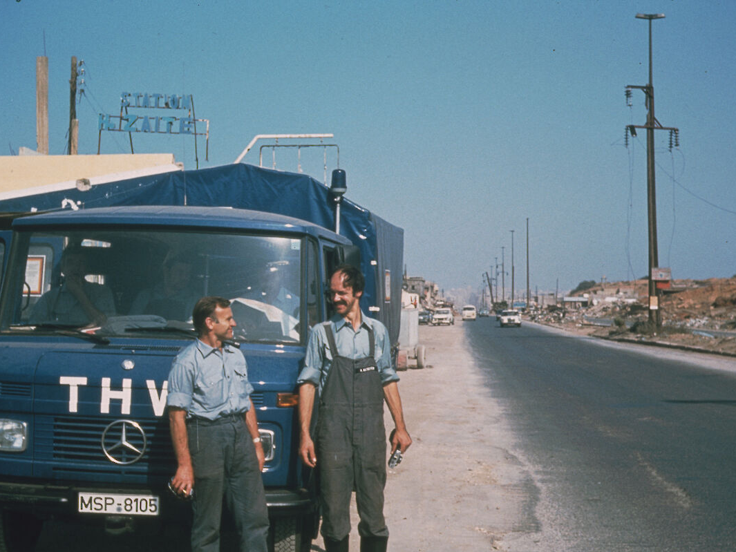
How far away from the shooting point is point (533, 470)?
8540 millimetres

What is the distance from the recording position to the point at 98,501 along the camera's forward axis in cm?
451

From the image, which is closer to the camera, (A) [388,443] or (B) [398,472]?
(B) [398,472]

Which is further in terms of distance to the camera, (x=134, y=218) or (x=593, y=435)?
(x=593, y=435)

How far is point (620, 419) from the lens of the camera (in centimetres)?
1221

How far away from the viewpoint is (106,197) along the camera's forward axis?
30.4 ft

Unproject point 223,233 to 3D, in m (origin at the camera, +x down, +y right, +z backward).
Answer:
(-0.28, -0.93, -5.26)

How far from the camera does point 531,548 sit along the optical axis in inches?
228

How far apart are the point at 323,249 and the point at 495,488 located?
11.0 feet

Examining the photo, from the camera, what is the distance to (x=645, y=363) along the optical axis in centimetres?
2288

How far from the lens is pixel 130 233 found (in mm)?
5259

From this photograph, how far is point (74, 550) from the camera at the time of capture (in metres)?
5.67

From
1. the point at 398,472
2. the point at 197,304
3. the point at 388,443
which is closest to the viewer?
the point at 197,304

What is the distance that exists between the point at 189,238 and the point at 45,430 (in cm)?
145

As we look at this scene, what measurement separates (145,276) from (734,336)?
40.9 m

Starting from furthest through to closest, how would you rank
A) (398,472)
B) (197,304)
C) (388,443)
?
(388,443) → (398,472) → (197,304)

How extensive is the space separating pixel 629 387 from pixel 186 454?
45.9 feet

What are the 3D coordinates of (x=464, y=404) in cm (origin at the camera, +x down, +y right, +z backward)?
(227, 170, -1431)

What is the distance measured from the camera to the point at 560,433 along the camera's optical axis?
36.0 feet

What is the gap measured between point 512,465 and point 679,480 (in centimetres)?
174

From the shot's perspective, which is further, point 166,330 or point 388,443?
point 388,443

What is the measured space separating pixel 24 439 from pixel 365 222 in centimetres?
507

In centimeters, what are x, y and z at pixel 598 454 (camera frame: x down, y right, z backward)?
(207, 266, -934)
